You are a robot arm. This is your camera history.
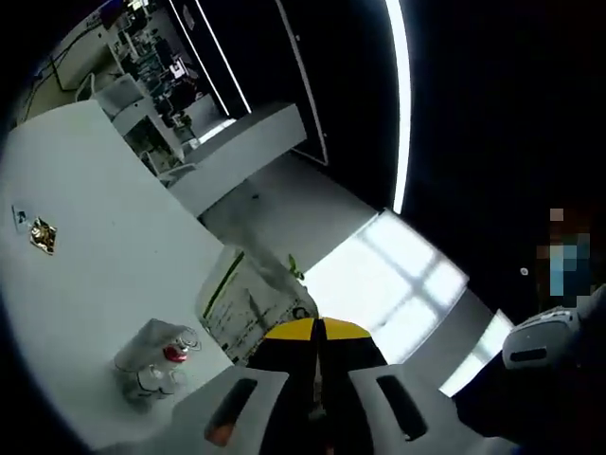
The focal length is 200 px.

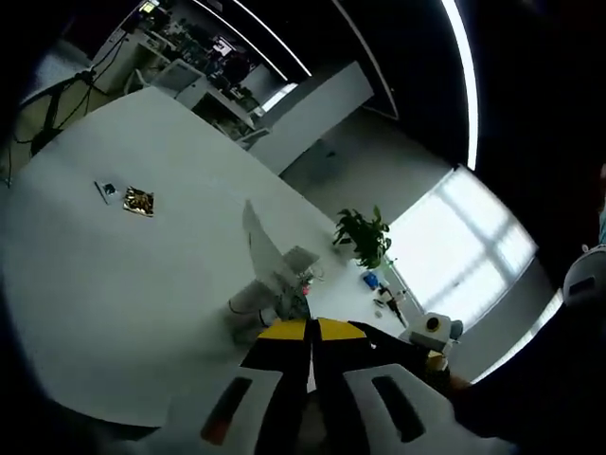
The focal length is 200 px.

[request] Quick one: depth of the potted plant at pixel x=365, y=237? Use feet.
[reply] 3.6 ft
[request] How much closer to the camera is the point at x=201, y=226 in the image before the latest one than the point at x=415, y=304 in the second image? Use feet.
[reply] 2.6 ft
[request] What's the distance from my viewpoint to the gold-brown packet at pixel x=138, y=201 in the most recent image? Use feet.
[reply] 0.9 ft
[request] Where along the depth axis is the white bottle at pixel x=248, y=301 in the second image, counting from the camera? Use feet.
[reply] 0.9 ft
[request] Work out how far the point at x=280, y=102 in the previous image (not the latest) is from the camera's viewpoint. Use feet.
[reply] 9.6 ft
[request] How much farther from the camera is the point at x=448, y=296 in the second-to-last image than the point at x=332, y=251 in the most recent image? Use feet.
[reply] 2.9 ft
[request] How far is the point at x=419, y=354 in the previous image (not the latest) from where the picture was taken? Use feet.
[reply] 5.7 ft
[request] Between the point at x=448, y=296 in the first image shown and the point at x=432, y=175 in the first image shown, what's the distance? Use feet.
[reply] 5.1 ft
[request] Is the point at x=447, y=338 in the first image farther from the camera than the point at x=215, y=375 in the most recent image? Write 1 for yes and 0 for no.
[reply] 1
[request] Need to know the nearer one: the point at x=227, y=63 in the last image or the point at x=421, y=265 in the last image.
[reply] the point at x=421, y=265 in the last image
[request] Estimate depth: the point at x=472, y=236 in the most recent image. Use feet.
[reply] 6.2 ft
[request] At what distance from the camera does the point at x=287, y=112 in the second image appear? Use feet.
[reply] 8.4 ft
